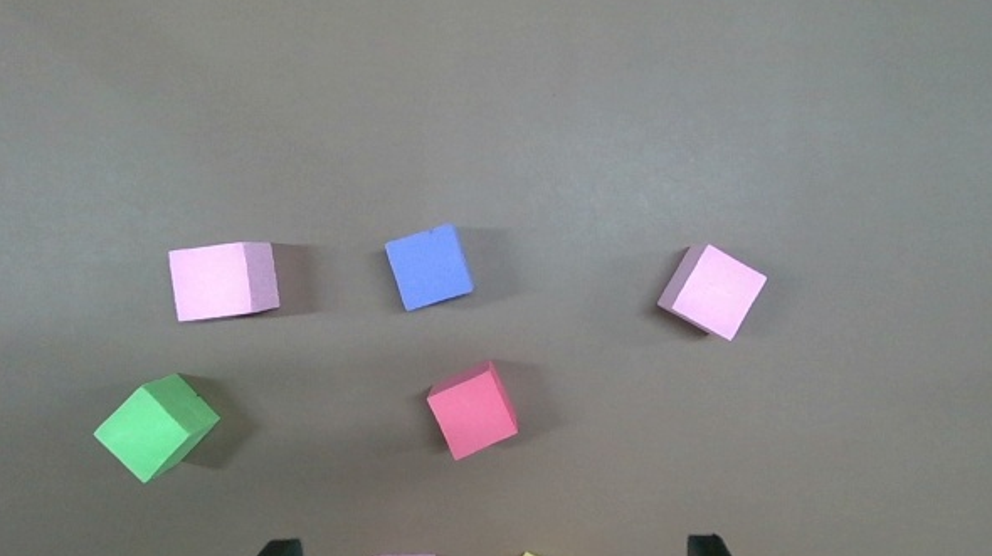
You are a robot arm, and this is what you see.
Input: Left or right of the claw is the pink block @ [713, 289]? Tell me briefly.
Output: right
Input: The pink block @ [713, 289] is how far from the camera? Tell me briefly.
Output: Roughly 54.7 centimeters from the viewpoint.
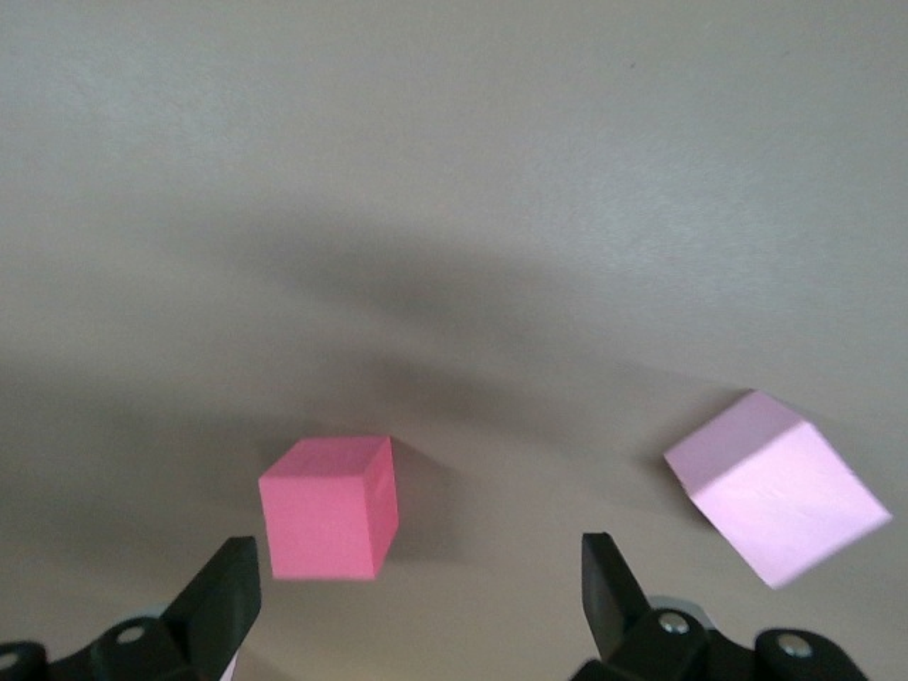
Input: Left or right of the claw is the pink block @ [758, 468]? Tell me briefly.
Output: right
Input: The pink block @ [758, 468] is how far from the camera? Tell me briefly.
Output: Roughly 24.9 centimeters from the viewpoint.
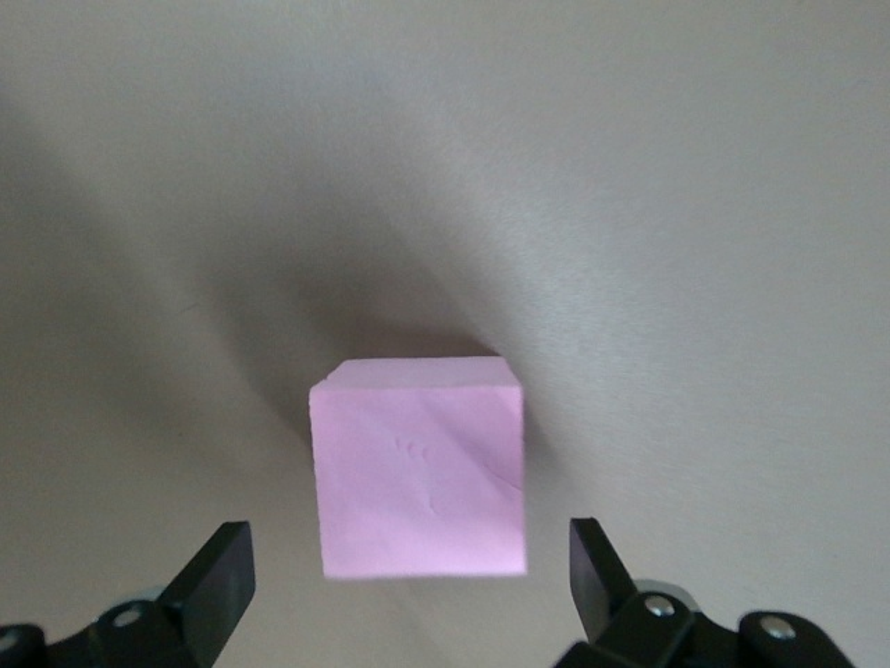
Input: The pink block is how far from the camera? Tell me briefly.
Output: Roughly 15.4 centimeters from the viewpoint.
